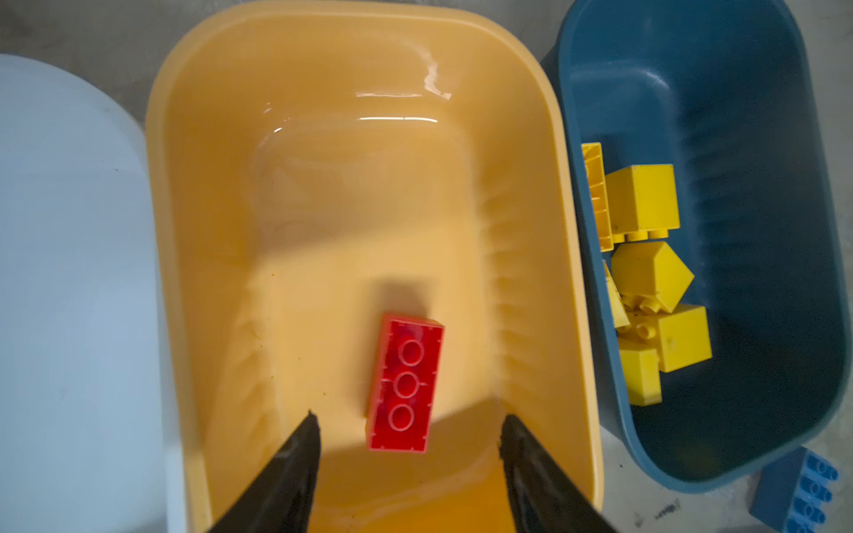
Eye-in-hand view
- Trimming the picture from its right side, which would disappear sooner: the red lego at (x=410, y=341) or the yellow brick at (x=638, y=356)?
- the yellow brick
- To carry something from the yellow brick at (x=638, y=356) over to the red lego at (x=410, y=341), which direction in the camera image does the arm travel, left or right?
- left
